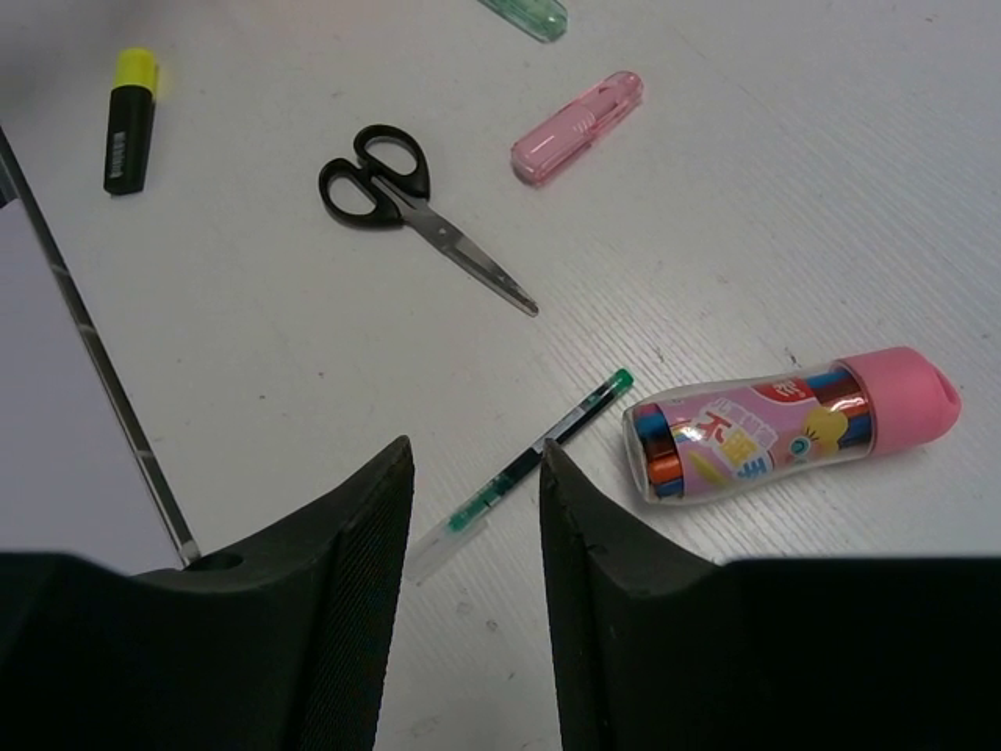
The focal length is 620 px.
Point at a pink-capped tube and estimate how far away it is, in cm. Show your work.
Pixel: (560, 140)
Endpoints: (517, 171), (641, 78)
Apparent size = √((641 - 517)² + (171 - 78)²) = 155 px
Physical size ≈ 8.8 cm
Distance from the camera = focal length · physical size / apparent size = 620 · 8.8 / 155 = 35.2 cm
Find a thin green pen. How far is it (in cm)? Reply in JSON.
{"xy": [466, 520], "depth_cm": 29.4}
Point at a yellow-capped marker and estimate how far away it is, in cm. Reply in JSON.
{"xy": [133, 93], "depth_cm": 40.4}
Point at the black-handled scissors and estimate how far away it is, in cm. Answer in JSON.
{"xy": [401, 196], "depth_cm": 35.4}
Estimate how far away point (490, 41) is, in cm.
38.2
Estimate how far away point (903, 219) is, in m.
0.302
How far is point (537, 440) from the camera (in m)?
0.295
